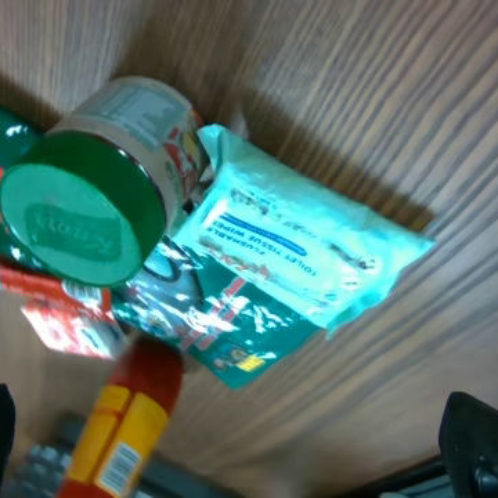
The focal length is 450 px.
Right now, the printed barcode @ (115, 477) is 10.4 inches from the gripper tips.
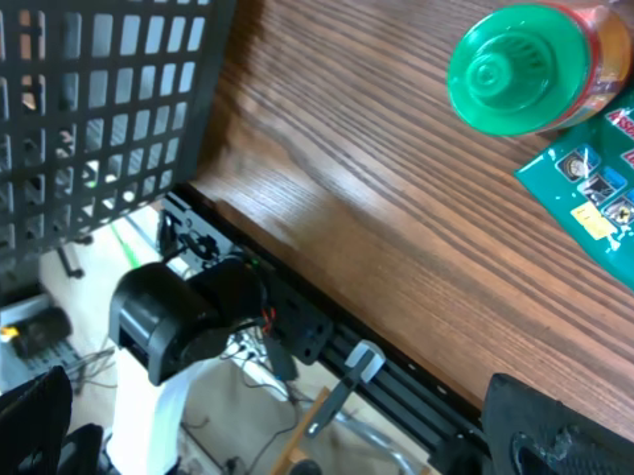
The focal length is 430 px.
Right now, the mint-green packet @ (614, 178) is 9.5 inches from the gripper tips.
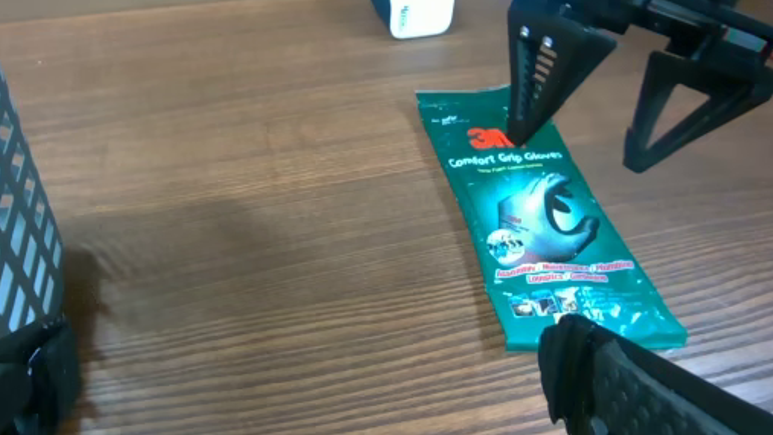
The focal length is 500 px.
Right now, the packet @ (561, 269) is 14.1 inches from the gripper tips.
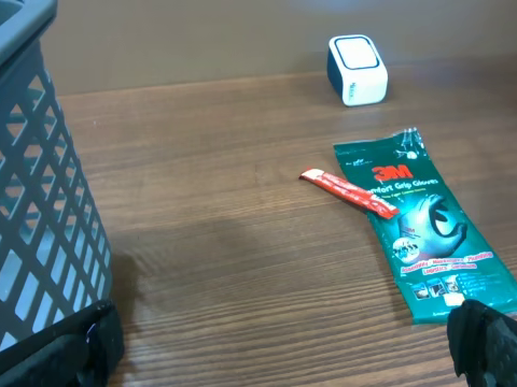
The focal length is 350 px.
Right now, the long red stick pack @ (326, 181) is 15.8 inches from the gripper tips.
